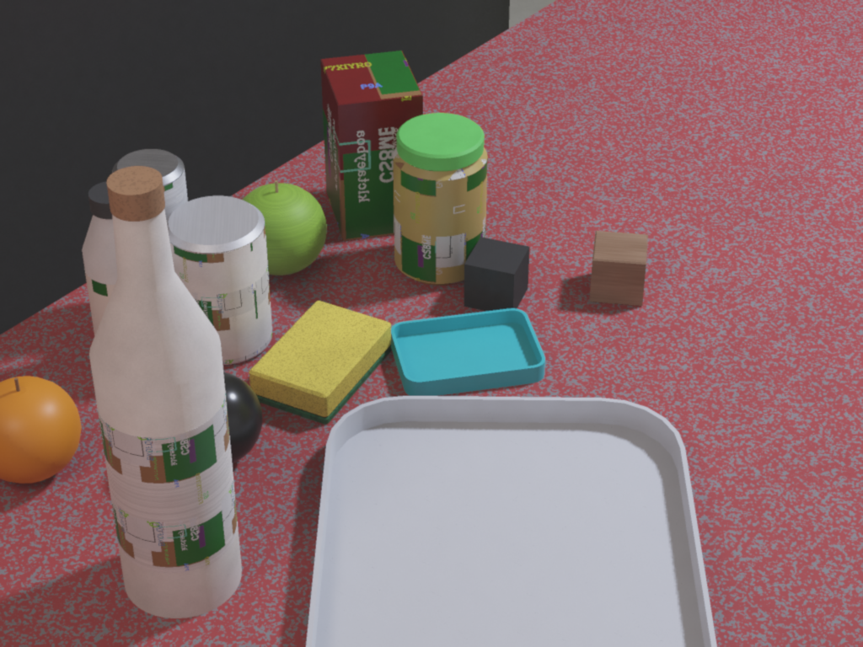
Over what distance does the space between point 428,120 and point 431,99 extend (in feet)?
0.929

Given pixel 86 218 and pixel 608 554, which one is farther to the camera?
pixel 86 218

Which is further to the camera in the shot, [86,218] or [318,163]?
[86,218]

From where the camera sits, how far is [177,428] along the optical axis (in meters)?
0.973

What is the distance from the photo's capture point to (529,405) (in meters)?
1.203

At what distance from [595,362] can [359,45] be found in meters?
0.812

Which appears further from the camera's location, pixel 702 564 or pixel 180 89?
pixel 180 89

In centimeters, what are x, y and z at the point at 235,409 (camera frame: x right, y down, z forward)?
(-13.3, 5.8, 114.1)

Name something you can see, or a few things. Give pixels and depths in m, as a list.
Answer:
- sponge (321, 361): 1.230 m
- box (365, 136): 1.350 m

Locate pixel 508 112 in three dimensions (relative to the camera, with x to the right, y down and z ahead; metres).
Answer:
(0.072, -0.198, 1.581)

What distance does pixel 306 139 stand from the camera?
1.960m

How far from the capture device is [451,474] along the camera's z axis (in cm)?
116.8

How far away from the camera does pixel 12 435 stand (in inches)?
44.10

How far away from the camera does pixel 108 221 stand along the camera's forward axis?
117.9 centimetres

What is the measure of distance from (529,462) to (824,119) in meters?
0.572

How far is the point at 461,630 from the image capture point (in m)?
1.051

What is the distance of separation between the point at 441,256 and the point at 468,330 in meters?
0.069

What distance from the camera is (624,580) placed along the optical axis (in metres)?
1.085
